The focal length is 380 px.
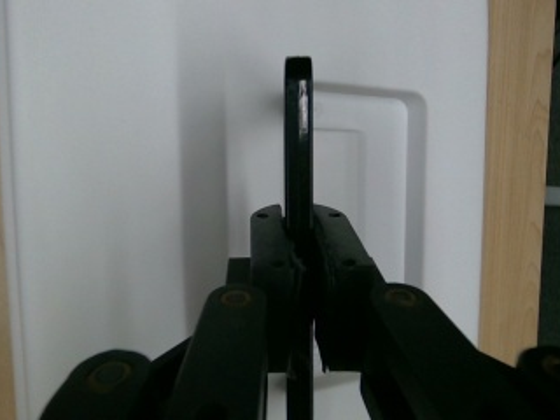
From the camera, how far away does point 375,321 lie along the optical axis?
2.75 inches

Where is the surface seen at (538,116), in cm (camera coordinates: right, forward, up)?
(25.6, 38.6, 9.3)

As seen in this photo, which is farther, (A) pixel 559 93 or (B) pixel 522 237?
(A) pixel 559 93

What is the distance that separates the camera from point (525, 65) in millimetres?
374

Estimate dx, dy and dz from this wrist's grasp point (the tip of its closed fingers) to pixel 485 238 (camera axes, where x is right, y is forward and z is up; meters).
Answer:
(0.191, 0.256, -0.019)

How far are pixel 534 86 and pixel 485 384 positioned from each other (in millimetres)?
422

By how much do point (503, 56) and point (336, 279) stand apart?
0.379m

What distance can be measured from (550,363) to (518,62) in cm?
39.9

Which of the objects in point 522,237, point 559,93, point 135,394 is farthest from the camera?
point 559,93

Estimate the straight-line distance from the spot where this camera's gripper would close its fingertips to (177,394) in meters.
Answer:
0.067

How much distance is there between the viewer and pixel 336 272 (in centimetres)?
7.8

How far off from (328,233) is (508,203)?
1.162 ft

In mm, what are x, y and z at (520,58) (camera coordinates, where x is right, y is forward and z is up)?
(229, 371, 144)

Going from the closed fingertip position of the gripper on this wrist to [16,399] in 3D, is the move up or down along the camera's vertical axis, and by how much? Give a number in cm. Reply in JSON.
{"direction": "down", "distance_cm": 10.9}

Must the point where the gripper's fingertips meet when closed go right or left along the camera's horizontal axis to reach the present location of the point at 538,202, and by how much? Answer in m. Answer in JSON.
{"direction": "right", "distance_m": 0.257}

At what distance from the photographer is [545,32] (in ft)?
1.246

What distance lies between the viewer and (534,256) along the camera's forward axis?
398 millimetres

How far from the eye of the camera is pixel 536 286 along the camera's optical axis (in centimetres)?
40.1

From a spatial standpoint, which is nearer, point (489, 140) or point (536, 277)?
point (489, 140)

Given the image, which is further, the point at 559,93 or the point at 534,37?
the point at 559,93

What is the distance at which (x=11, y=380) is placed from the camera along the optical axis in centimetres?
22.4

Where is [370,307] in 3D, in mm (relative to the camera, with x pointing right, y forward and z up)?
(17, 73, -18)

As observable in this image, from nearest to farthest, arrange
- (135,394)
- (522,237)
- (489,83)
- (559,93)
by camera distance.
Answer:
(135,394), (489,83), (522,237), (559,93)

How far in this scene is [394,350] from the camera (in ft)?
0.202

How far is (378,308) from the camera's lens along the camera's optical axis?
0.228 feet

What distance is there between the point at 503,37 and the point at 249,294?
398 millimetres

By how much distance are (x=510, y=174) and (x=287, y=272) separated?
37.3 centimetres
